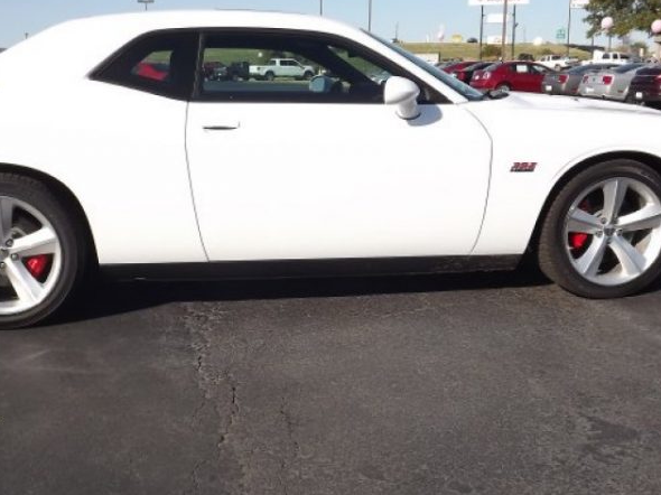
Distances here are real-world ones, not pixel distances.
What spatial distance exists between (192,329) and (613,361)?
2.01 metres

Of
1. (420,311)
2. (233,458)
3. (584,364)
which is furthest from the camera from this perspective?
(420,311)

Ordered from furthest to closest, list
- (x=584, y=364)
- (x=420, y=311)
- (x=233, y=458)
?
(x=420, y=311) > (x=584, y=364) > (x=233, y=458)

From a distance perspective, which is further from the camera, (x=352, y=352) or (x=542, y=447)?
(x=352, y=352)

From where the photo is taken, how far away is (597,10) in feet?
153

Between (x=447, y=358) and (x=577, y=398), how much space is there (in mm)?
615

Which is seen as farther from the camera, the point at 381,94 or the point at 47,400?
the point at 381,94

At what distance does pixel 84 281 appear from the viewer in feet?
13.1

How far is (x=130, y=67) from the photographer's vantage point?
388 cm

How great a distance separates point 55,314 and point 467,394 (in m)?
2.12

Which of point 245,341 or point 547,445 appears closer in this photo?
point 547,445

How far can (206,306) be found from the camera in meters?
4.33

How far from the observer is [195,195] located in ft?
12.5

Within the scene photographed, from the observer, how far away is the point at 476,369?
346cm

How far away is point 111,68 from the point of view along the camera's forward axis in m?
3.86

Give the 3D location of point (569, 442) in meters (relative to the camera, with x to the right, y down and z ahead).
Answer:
(0.85, 0.69, 2.80)

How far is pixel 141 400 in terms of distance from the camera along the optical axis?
3.12 metres

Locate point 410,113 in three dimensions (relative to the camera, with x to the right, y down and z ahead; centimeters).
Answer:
(40, -67, 395)

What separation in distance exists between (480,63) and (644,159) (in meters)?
33.0

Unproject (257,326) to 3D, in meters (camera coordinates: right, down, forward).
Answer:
(-0.38, 0.41, 4.00)

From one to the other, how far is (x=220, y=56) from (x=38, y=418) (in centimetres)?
200

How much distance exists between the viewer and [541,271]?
4715 millimetres

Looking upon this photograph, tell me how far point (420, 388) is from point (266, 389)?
641 millimetres
